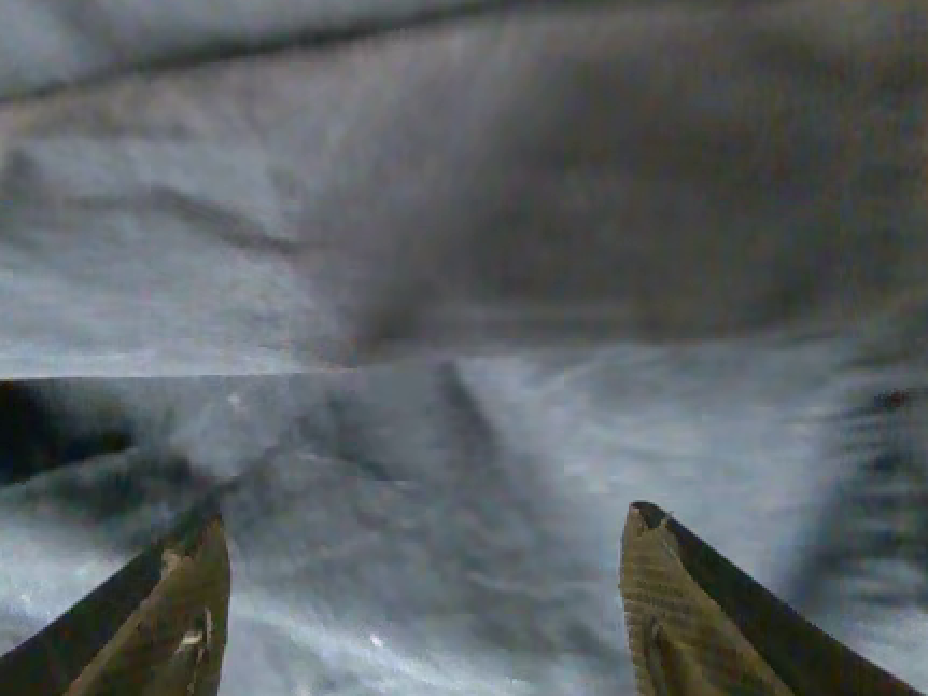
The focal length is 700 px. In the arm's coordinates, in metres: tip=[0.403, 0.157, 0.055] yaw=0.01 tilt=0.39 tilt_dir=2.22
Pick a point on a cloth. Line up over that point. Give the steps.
Cloth: pixel (453, 270)
Going straight down, the gripper lands at: (494, 421)
Gap right in the picture ≈ -0.010 m
Gap up in the picture ≈ 0.035 m
Picture right, in the arm's axes = (cos(yaw), sin(yaw)) = (cos(0.01), sin(0.01)) = (1.000, 0.010)
Picture up, in the arm's axes = (-sin(yaw), cos(yaw)) = (-0.010, 1.000)
Move = gap right × picture right + gap up × picture up = -0.010 × (1.000, 0.010) + 0.035 × (-0.010, 1.000) = (-0.010, 0.035) m
New position = tip + move = (0.403, 0.157) + (-0.010, 0.035) = (0.393, 0.192) m
Distance to move = √((-0.010)² + 0.035²) = 0.036 m
Lined up before the move (within 0.02 m)? 0.036 ≥ 0.02, so no
